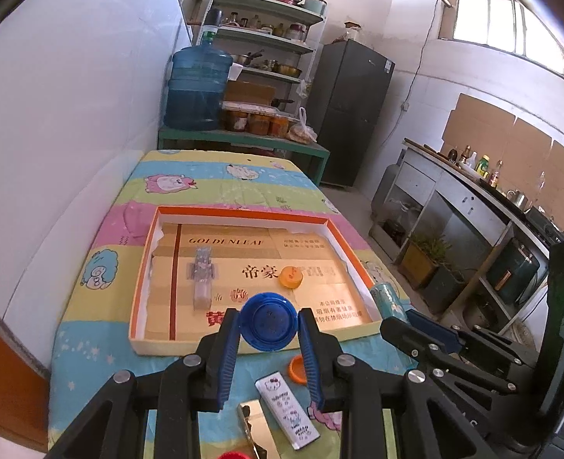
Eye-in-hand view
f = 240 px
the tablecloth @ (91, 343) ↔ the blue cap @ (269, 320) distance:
19.7 cm
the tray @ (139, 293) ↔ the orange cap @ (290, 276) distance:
18.5 cm
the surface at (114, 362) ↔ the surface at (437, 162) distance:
149.1 cm
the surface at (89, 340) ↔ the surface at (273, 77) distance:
221.0 cm
